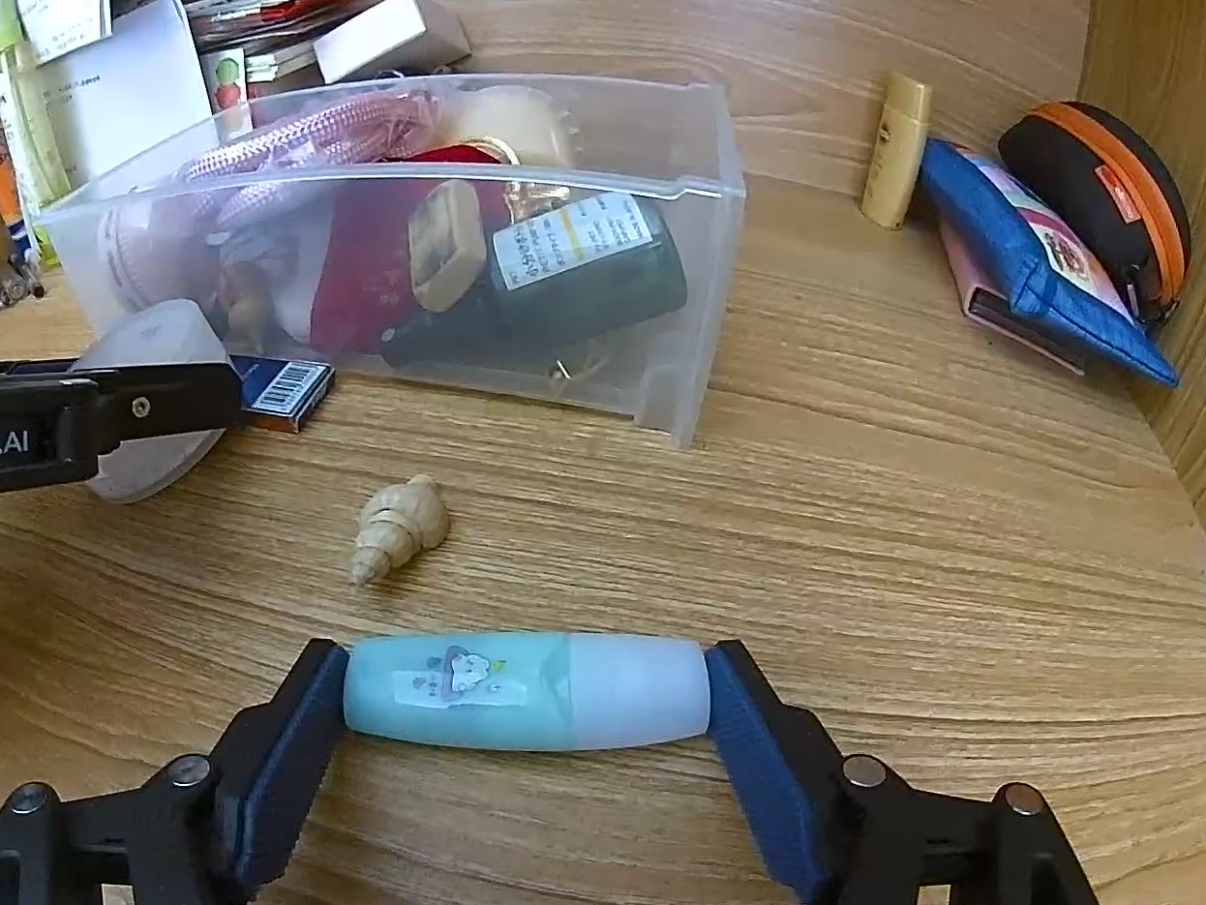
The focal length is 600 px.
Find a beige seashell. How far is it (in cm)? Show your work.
Pixel: (405, 519)
Endpoints: (372, 497), (409, 560)
Span in the image = sqrt((409 - 372)**2 + (560 - 497)**2) = 73 px
True span ~ 1.7 cm
Distance from the camera = focal length * true span / span in the image = 600 * 1.7 / 73 = 14.0 cm
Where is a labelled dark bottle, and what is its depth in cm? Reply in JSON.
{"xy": [582, 270], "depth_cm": 13.9}
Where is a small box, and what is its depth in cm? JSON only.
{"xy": [410, 34], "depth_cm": 25.6}
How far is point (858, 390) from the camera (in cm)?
18.8
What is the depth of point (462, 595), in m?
0.138
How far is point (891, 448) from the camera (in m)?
0.169
